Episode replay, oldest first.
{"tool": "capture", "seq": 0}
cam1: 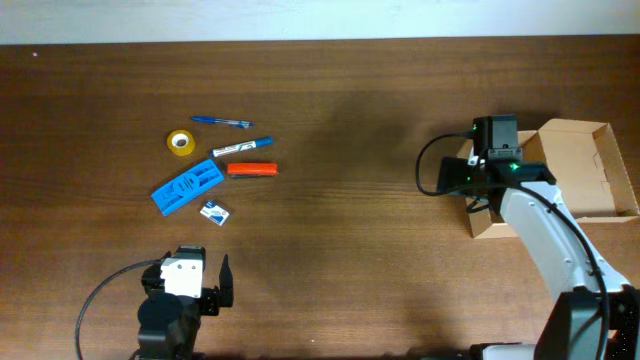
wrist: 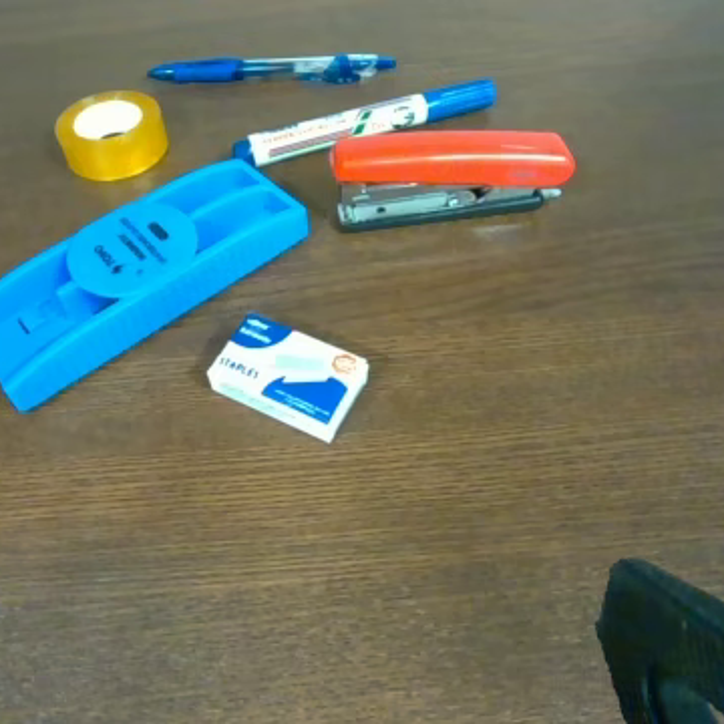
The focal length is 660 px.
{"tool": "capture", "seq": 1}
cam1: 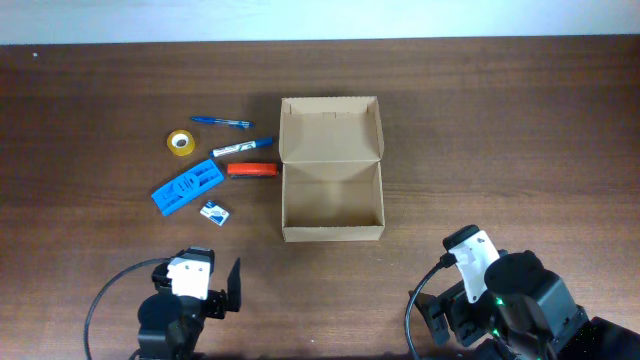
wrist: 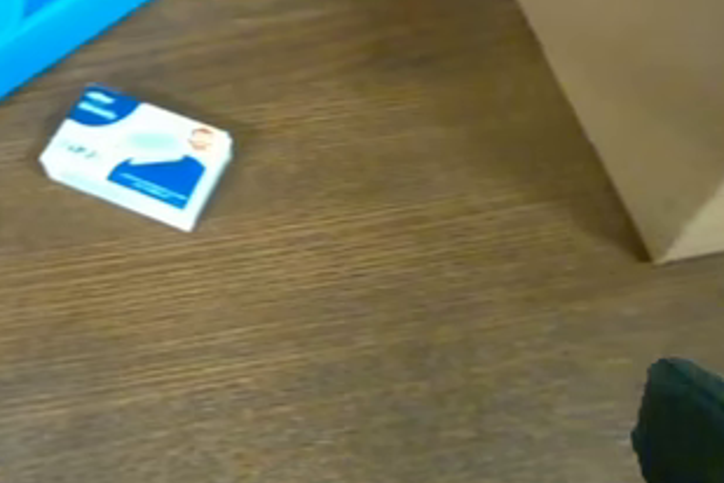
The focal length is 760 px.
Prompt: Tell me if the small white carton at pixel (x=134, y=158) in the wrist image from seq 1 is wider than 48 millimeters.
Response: no

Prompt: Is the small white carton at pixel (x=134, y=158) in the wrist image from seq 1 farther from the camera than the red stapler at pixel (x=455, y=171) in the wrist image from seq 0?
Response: no

